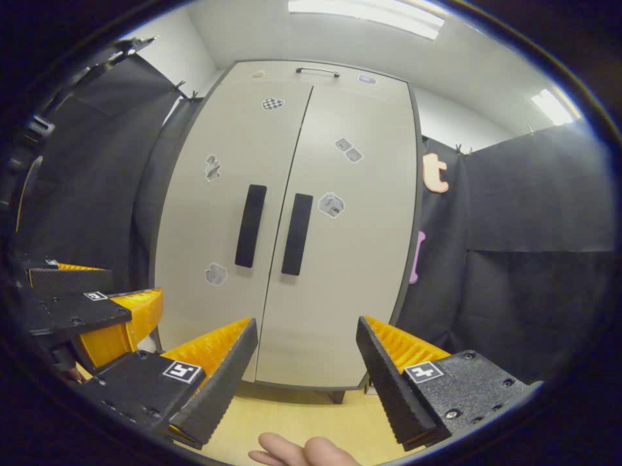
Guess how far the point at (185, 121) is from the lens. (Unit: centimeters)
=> That's 64.8 centimeters.
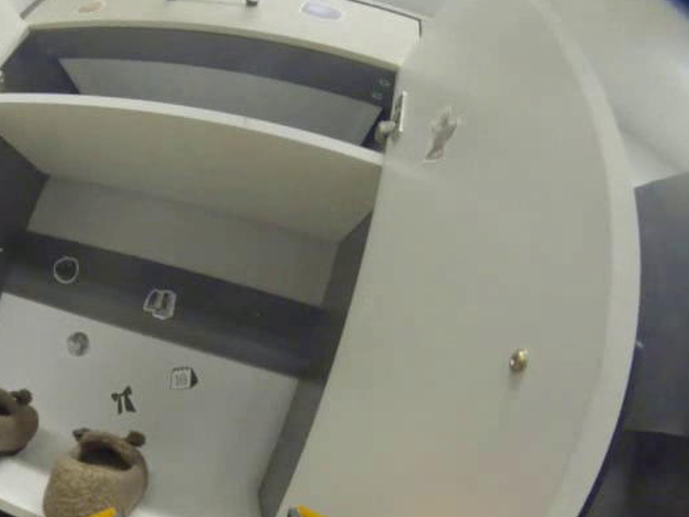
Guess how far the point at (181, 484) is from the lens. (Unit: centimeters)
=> That's 47.0 centimeters.
